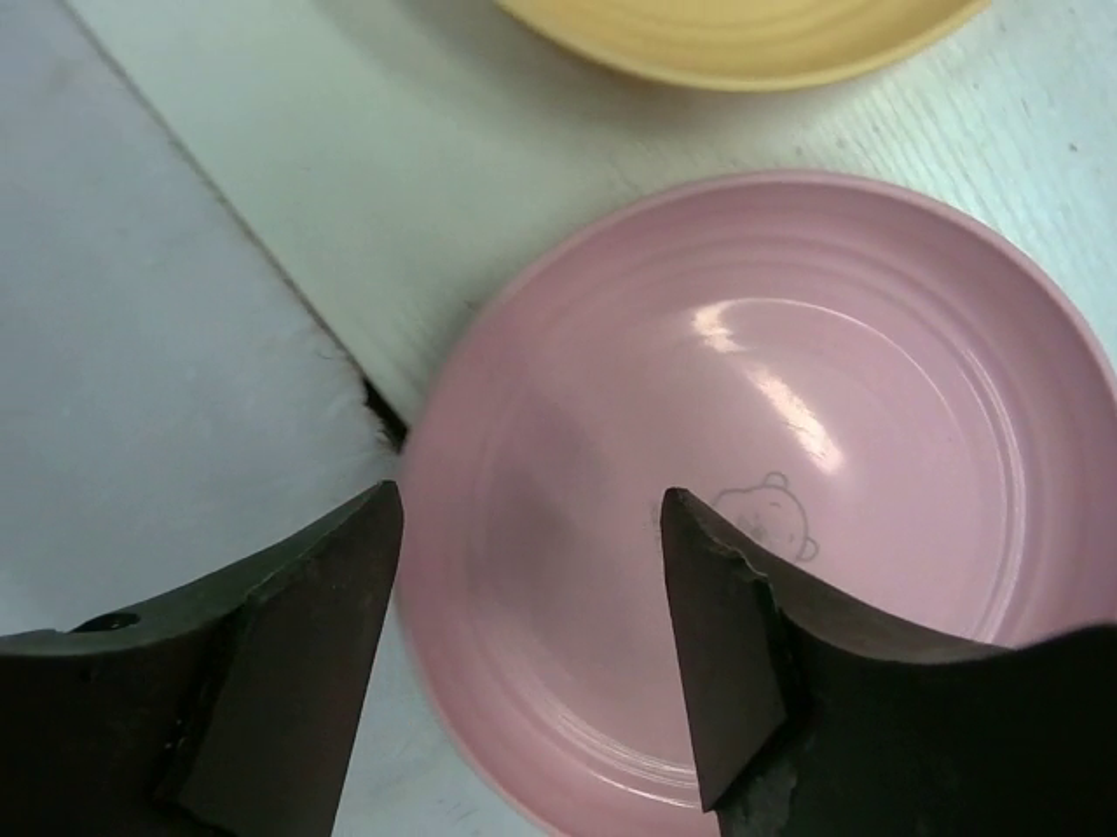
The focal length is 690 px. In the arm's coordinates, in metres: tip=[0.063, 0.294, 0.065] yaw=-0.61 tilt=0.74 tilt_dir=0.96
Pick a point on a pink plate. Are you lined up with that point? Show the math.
Pink plate: at (786, 523)
Where the gripper would land if it went straight down: (536, 465)
Gap right in the picture ~ 0.073 m
Gap up in the picture ~ -0.019 m
Picture right, in the arm's axes = (cos(yaw), sin(yaw)) = (cos(-0.61), sin(-0.61)) = (0.820, -0.573)
Picture up, in the arm's axes = (-sin(yaw), cos(yaw)) = (0.573, 0.820)
Move = gap right * picture right + gap up * picture up = 0.073 * (0.820, -0.573) + (-0.019) * (0.573, 0.820) = (0.049, -0.057) m
Goal = tip + move = (0.063, 0.294) + (0.049, -0.057) = (0.112, 0.237) m
Length of the move = sqrt(0.049**2 + (-0.057)**2) = 0.075 m
Lined up (within 0.02 m)? 0.075 >= 0.02, so no
